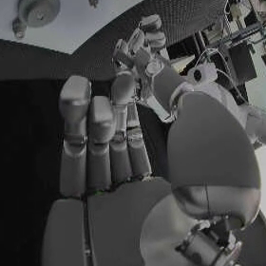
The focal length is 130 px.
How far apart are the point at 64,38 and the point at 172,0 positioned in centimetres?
25.9

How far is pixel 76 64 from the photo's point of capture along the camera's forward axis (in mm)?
352

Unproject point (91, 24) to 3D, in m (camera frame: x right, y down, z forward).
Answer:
(-0.094, -0.175, 0.220)

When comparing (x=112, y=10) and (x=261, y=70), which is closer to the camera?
(x=112, y=10)

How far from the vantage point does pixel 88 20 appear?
20.3 centimetres

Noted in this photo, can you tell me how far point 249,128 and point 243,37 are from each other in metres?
0.957

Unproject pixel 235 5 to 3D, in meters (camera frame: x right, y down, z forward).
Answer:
(0.929, -0.924, 0.660)

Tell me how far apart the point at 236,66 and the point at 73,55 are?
117.9 cm

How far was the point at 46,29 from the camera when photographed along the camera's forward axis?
16.4 cm

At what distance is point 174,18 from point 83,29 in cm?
27.4

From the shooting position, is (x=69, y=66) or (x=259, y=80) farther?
(x=259, y=80)

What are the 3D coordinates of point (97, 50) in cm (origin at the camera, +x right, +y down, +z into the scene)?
(-11.2, -19.1, 34.0)

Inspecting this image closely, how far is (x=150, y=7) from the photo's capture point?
235 millimetres

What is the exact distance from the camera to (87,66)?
0.410 metres

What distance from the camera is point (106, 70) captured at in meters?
0.543

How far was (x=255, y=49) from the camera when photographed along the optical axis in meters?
1.488

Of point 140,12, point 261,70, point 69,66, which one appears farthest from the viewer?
point 261,70

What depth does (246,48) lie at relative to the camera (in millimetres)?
696

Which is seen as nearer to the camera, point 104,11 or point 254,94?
point 104,11

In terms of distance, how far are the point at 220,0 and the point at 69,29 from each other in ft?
1.484

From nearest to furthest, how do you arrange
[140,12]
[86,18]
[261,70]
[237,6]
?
1. [86,18]
2. [140,12]
3. [237,6]
4. [261,70]

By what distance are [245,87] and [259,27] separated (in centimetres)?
172.5

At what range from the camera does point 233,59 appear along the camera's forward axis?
784 mm
